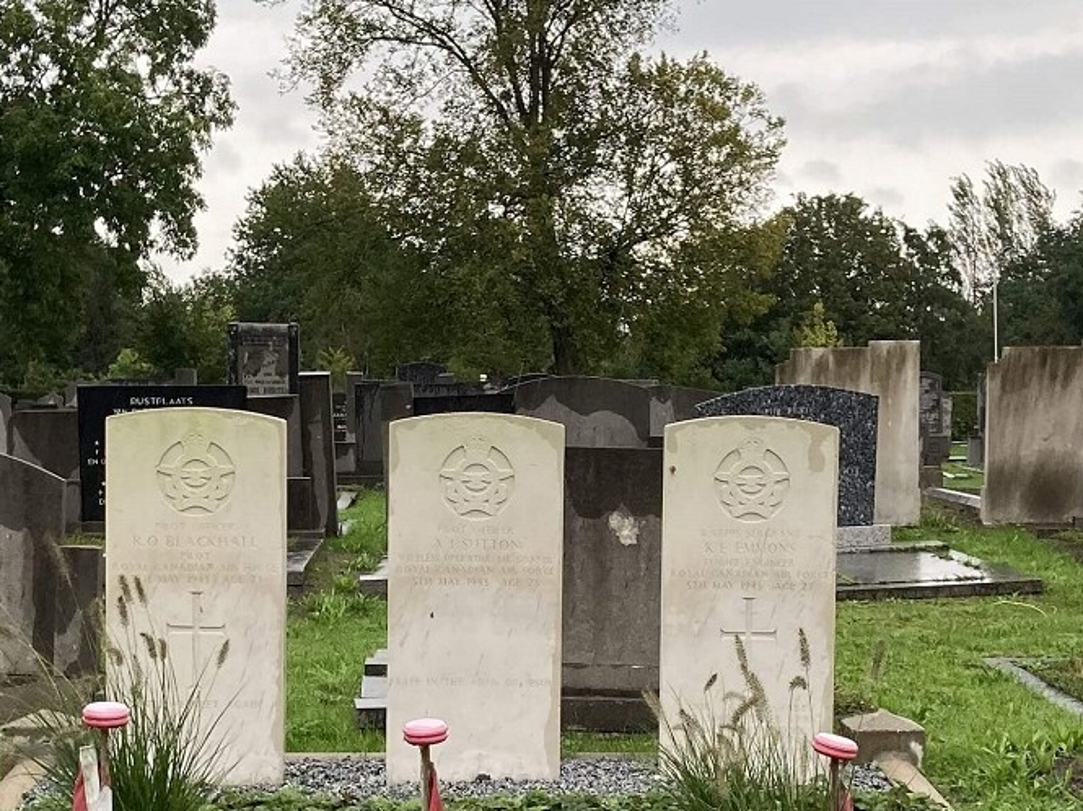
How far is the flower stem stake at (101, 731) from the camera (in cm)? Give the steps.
Edges: (105, 701), (105, 785)
Physical span ≈ 26.0 cm
Apparent span = 785 - 701 = 84 px
Focal length ≈ 1480 px
Distance = focal length · physical span / apparent span = 1480 · 26.0 / 84 = 458.1 cm
